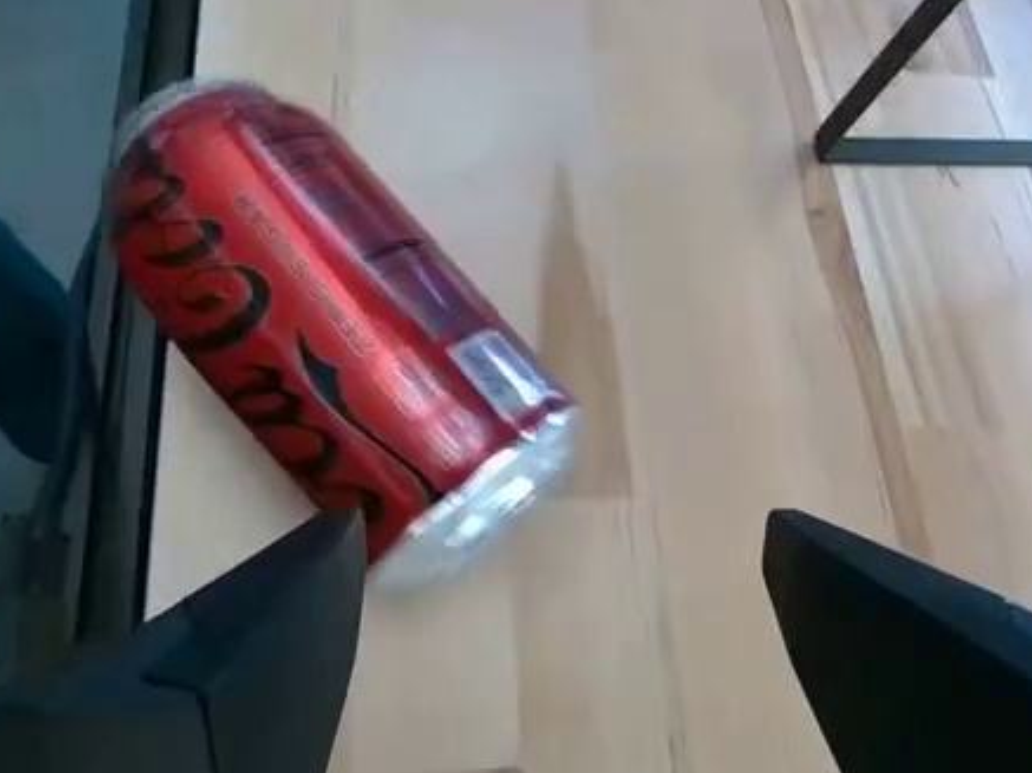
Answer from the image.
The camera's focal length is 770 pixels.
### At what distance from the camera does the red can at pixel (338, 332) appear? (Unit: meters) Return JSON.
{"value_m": 0.171}

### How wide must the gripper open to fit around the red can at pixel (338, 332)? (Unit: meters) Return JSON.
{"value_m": 0.062}

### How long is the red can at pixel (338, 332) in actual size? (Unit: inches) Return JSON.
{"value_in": 5.4}

